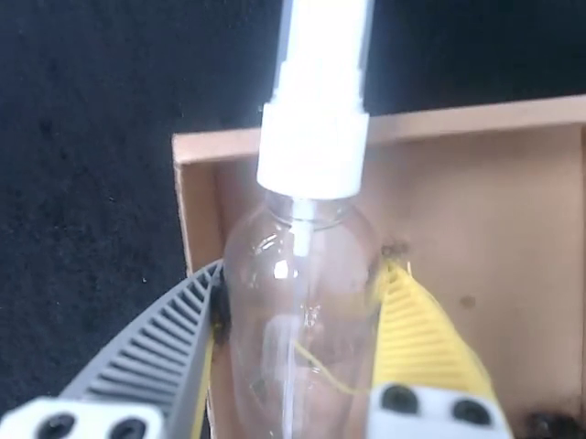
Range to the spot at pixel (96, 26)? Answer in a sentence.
Seen from the camera, the spot at pixel (96, 26) lies at a depth of 159 mm.
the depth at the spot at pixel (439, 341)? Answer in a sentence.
The distance from the camera to the spot at pixel (439, 341) is 97 mm.
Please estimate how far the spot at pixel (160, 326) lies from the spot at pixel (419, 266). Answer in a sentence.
The direct distance between the spot at pixel (160, 326) and the spot at pixel (419, 266) works out to 113 mm.
